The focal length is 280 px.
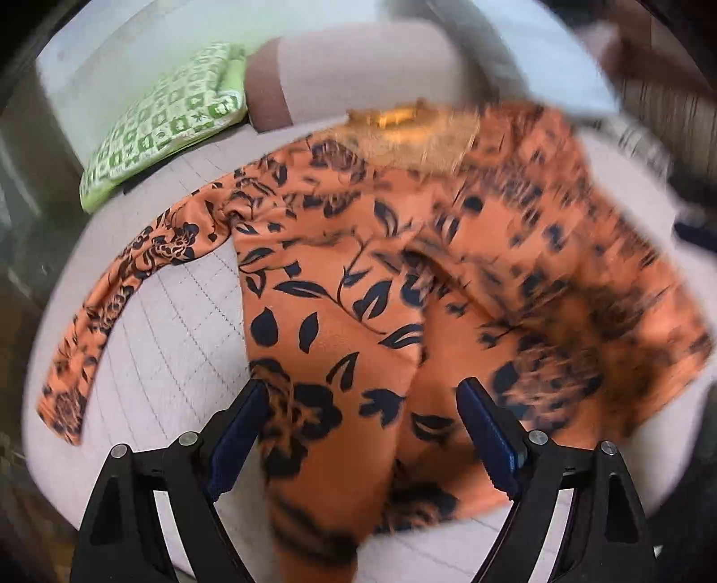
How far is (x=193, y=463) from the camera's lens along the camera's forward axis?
0.199 ft

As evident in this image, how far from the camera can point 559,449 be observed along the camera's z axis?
0.201ft

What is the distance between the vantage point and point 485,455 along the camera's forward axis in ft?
0.270

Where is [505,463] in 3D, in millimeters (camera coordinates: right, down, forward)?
(46, 50, 67)

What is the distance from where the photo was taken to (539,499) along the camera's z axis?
0.145ft

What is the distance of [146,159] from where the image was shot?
45.4 centimetres

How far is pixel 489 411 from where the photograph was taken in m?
0.088

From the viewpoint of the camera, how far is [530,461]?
63mm

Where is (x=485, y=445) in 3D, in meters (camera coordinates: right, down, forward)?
(0.046, 0.052, 0.084)

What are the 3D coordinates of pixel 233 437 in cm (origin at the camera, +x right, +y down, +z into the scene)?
(-4.2, 4.5, 7.9)

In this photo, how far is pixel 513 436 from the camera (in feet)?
0.238

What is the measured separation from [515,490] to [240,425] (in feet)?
0.306

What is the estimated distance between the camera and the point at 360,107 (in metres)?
0.562
